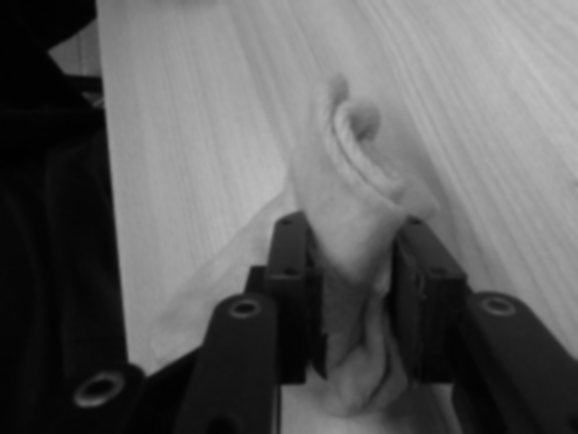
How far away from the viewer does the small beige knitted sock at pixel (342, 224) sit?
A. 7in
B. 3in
B
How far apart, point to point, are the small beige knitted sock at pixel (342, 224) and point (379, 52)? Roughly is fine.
4in
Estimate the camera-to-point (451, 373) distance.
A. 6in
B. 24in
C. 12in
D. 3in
D
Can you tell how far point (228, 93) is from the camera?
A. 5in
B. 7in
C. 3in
B
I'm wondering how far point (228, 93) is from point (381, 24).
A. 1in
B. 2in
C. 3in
C
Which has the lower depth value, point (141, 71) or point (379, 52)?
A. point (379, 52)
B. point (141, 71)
A
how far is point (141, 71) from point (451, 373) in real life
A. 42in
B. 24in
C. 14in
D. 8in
D
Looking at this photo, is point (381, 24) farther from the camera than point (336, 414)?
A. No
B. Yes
B
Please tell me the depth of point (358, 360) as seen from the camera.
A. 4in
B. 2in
A
